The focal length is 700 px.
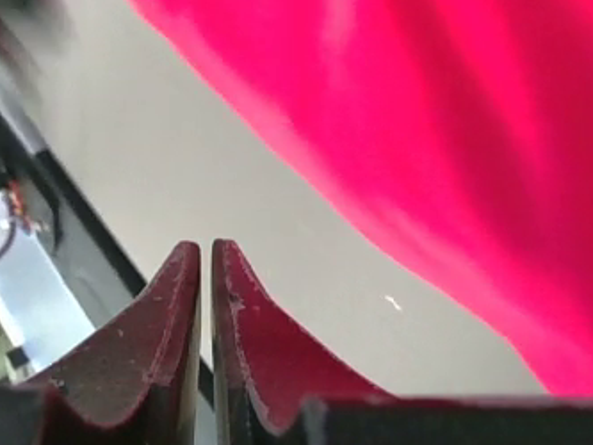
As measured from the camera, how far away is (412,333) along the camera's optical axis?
25.3 centimetres

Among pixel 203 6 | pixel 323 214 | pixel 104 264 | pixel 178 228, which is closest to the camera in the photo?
pixel 203 6

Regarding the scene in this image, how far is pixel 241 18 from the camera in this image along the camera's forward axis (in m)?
0.204

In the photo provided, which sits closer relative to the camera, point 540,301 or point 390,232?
point 540,301

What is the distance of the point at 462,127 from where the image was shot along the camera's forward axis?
171 millimetres

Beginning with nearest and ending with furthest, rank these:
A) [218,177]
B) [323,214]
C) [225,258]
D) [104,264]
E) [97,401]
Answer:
[97,401] < [225,258] < [323,214] < [218,177] < [104,264]

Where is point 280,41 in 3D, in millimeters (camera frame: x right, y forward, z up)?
(-5, 203, 53)

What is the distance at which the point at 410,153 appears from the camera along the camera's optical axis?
186 millimetres

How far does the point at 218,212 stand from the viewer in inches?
12.95

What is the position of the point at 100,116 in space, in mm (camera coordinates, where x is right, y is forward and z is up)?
(-114, 393, 61)

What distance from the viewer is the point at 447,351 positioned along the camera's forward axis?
24.3cm

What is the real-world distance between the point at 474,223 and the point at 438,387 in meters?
0.094

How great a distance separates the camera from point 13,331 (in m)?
0.959

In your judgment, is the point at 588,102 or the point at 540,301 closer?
the point at 588,102

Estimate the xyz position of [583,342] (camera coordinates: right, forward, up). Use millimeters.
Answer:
(67, 174, -28)

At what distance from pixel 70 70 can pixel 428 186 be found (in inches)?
11.01

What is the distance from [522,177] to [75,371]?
11.9 centimetres

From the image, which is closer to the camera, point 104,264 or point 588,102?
point 588,102

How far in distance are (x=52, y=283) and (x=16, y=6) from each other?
1.870ft

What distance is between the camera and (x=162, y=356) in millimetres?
86

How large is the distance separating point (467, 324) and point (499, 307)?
4.0cm

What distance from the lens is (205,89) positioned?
286 mm

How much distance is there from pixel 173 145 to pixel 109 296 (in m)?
0.226
